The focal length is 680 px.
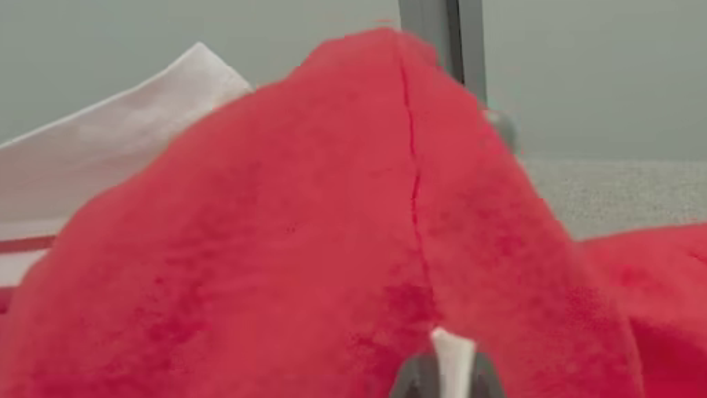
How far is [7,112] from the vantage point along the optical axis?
29.58 inches

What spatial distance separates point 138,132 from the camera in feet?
0.57

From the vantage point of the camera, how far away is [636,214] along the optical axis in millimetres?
224

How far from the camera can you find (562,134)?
580 millimetres

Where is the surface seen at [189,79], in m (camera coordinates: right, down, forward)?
(-0.040, -0.029, 0.182)

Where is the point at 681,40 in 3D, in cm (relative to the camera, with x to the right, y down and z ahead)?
(24.5, -11.9, 50.7)

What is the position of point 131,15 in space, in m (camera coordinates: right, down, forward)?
(-0.190, -0.155, 0.646)

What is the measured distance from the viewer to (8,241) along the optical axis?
0.18 metres

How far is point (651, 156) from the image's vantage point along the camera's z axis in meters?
0.56

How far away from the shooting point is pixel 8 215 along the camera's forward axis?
0.17 m

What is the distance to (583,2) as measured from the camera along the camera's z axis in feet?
1.71

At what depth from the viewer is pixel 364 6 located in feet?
1.90
